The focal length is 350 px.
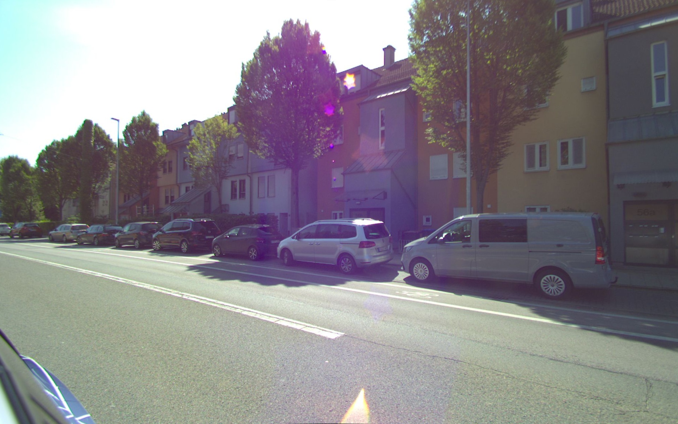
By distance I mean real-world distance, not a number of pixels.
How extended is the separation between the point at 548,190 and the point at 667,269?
5236 mm

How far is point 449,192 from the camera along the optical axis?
1774cm

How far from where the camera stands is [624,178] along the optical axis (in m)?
11.4

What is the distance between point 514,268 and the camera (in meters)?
8.38

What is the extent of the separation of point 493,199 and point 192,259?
13982 millimetres

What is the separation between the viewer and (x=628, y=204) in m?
11.4

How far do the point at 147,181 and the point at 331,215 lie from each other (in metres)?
18.8

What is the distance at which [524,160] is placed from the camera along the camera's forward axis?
51.2 ft

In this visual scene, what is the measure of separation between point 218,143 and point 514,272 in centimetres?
2132

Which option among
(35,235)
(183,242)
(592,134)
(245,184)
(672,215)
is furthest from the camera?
(35,235)

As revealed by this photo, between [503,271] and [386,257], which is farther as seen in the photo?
[386,257]

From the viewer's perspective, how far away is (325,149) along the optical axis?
19.5 meters

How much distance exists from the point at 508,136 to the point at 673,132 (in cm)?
585

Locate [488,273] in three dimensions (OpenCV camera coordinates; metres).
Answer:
(3.84, 1.51, 8.76)

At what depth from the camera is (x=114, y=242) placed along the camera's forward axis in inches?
902

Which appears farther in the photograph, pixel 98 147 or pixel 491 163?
pixel 98 147

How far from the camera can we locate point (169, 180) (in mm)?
34950

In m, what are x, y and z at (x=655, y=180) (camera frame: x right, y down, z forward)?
(9.22, -0.84, 10.09)

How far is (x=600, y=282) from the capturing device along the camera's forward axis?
739 cm

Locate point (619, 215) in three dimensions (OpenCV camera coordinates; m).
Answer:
(9.89, 0.14, 12.19)

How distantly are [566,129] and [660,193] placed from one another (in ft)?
15.3

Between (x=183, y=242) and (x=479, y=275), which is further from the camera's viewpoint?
(x=183, y=242)

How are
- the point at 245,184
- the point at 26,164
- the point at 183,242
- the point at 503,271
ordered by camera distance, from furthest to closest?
1. the point at 26,164
2. the point at 245,184
3. the point at 183,242
4. the point at 503,271
